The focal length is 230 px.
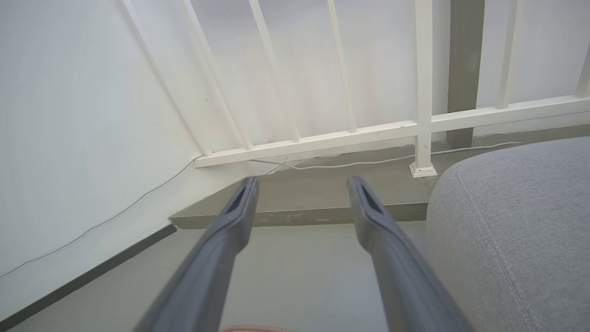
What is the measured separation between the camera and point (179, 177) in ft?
2.985

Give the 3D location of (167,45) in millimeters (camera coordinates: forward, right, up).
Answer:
(752, -432, 410)

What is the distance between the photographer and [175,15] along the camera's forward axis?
73.9 centimetres

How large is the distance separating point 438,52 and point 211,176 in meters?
0.974

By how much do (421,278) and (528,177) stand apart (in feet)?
1.108

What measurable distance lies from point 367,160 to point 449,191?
1.745ft

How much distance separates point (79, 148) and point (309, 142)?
0.754 m

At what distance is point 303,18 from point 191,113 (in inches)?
20.50

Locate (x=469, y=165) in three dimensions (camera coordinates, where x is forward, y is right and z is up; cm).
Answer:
(35.1, 27.7, 0.1)

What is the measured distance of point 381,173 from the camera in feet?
2.581

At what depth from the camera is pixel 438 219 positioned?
0.370 meters

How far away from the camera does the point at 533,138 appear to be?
0.707m

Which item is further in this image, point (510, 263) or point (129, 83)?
point (129, 83)

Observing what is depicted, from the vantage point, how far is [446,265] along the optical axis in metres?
0.319

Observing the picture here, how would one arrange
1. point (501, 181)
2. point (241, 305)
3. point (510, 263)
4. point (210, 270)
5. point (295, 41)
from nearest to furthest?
1. point (210, 270)
2. point (510, 263)
3. point (501, 181)
4. point (241, 305)
5. point (295, 41)

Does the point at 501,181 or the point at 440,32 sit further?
the point at 440,32

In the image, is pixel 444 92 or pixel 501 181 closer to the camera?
pixel 501 181

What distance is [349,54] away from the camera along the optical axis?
30.46 inches

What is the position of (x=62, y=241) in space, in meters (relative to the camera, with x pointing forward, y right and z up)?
(0.769, -0.830, -0.272)

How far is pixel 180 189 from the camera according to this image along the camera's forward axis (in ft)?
3.047

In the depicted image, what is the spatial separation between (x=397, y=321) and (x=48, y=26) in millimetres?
1004

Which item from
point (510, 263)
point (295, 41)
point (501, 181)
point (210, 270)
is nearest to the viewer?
point (210, 270)

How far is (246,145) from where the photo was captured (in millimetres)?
824
